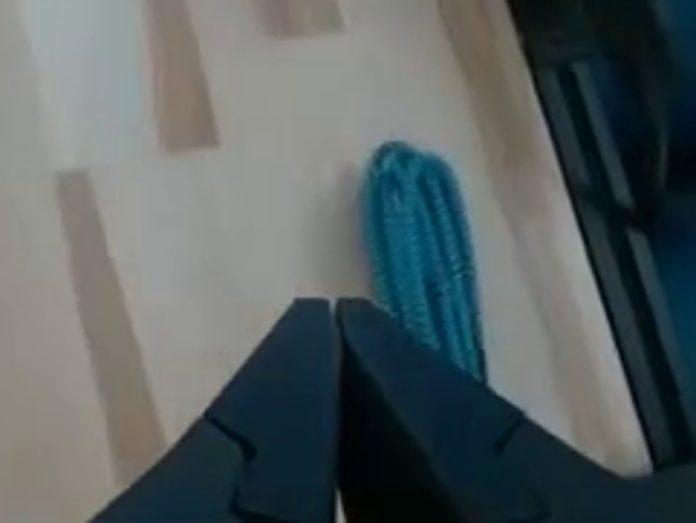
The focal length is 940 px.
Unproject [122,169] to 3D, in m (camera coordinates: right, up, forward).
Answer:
(-0.056, 0.023, 0.228)

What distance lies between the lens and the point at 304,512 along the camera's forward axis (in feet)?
0.203

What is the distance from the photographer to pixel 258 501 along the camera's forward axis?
0.063 meters

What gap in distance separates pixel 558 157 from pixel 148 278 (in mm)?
122

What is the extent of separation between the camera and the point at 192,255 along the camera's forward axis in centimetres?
23.1

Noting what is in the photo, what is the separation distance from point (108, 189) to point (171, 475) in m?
0.169

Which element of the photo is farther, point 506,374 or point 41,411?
point 506,374

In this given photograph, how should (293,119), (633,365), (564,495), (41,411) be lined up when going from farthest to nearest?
(633,365)
(293,119)
(41,411)
(564,495)

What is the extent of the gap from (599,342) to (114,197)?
0.137 metres

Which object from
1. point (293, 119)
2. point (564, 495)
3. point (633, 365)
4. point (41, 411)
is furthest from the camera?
point (633, 365)

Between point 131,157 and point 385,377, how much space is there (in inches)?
6.24

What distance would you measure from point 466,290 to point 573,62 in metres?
0.073

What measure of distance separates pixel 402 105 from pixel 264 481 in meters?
0.202

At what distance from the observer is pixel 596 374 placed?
26.4 centimetres

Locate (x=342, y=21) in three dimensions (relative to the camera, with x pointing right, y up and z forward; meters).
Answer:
(-0.002, 0.067, 0.256)

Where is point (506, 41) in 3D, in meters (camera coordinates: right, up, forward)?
(0.045, 0.064, 0.273)

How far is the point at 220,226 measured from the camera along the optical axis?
0.234 metres

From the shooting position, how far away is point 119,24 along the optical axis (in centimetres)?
23.4

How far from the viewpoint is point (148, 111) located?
0.764 feet

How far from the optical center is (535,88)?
0.896 feet

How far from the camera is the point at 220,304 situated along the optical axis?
231mm

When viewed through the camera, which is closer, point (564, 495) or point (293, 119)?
point (564, 495)

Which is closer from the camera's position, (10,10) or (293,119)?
(10,10)
